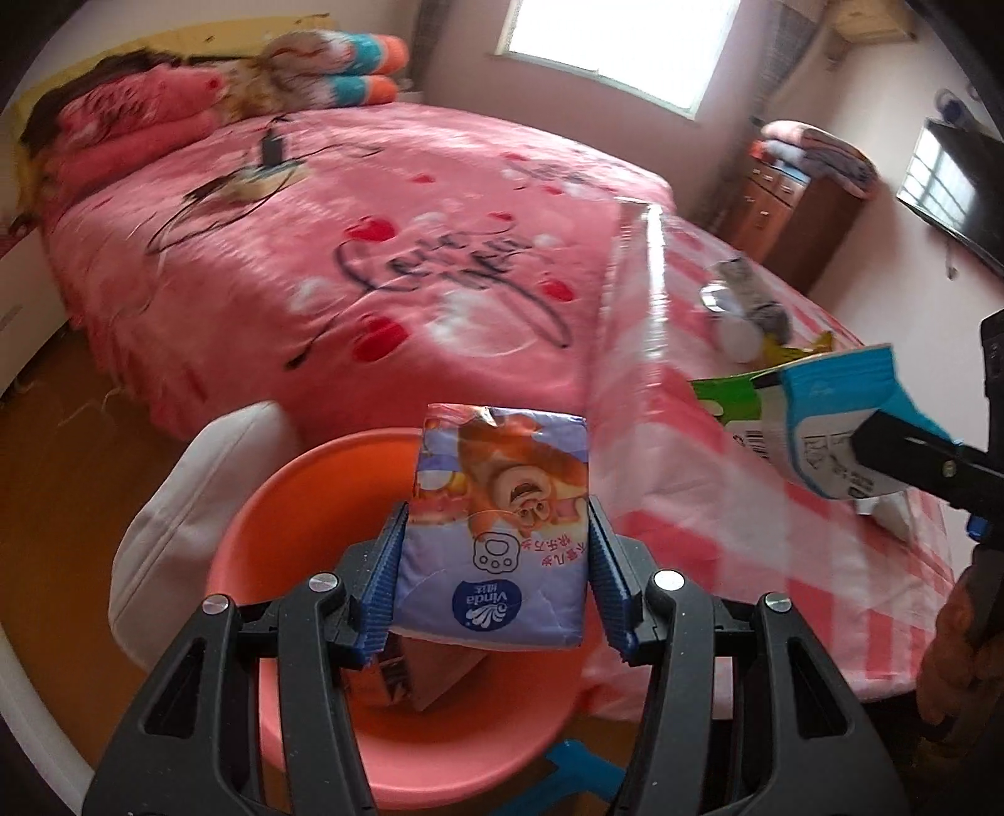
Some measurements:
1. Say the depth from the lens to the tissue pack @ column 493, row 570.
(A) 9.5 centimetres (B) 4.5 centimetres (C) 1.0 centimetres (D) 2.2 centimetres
A
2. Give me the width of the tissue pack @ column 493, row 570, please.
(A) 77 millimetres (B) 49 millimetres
B
